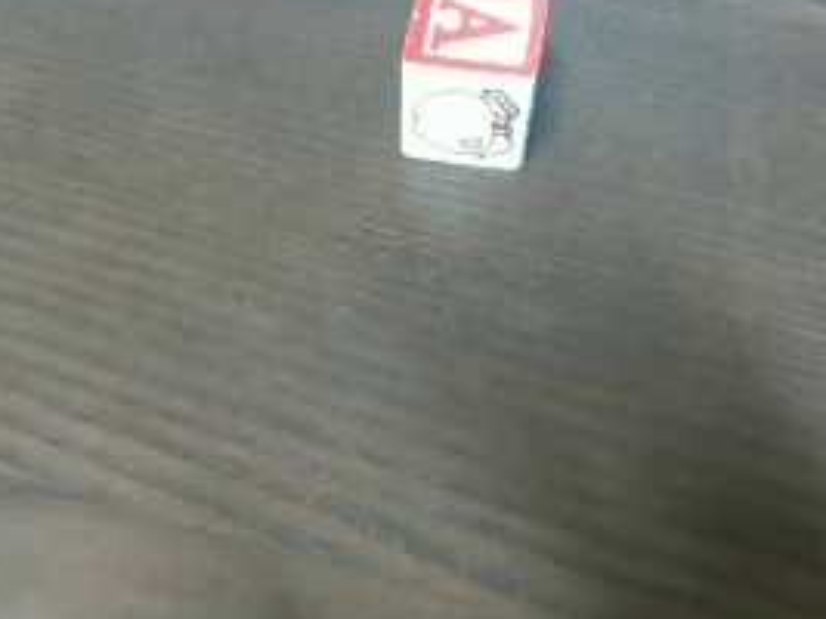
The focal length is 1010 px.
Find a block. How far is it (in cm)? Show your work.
Pixel: (474, 54)
Edge pixels: (402, 63), (537, 82)
Size in pixels = √((537 - 402)² + (82 - 63)²) = 136 px
Real size ≈ 3.0 cm
Depth = focal length · real size / size in pixels = 1010 · 3.0 / 136 = 22.3 cm
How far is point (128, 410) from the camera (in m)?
0.214
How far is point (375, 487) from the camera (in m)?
0.204
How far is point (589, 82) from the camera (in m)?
0.261
